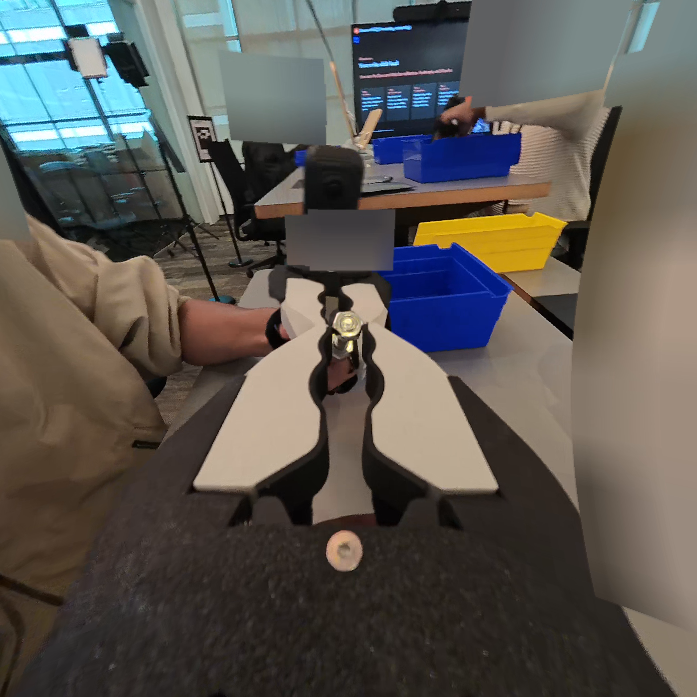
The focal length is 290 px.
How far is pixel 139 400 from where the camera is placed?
370 mm

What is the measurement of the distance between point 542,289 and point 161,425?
2.347 ft

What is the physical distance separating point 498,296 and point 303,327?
323mm

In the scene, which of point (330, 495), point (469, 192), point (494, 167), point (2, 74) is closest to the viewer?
point (330, 495)

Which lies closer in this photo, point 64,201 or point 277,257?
point 277,257

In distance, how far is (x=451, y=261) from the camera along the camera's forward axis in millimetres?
562

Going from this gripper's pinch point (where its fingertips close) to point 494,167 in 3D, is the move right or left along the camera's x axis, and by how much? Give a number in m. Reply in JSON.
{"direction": "right", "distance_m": 0.417}

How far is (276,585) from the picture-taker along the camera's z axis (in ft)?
0.148

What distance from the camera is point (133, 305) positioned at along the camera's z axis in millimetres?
366

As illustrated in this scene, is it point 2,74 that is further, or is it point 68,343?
point 2,74

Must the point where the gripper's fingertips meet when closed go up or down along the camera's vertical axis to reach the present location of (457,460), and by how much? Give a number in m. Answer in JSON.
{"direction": "down", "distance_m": 0.036}

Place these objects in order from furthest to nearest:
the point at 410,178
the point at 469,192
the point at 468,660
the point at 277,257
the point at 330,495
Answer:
the point at 277,257
the point at 410,178
the point at 469,192
the point at 330,495
the point at 468,660

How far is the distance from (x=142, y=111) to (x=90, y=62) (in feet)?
5.130

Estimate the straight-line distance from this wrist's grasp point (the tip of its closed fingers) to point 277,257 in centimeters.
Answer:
269.0

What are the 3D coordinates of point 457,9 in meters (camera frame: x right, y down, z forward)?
(1.020, -3.176, 2.743)

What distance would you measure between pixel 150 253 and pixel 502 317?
4.007 m

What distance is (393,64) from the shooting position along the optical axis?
298.5 centimetres

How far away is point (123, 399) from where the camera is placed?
349 millimetres

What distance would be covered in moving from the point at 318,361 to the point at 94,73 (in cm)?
363.8

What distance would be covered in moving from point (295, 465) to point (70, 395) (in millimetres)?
359

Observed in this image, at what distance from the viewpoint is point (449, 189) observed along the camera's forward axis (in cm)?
72.2

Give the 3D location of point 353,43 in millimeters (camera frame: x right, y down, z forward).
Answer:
(52, -3016, 2890)

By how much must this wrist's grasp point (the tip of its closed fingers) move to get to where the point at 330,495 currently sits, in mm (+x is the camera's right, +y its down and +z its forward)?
(-17, 152, 141)

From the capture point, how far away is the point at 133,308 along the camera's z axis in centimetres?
36.6

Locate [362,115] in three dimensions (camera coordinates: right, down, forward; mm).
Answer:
(154, -2564, 3224)

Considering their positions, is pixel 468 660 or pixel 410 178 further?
pixel 410 178

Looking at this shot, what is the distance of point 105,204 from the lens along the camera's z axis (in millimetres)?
3556
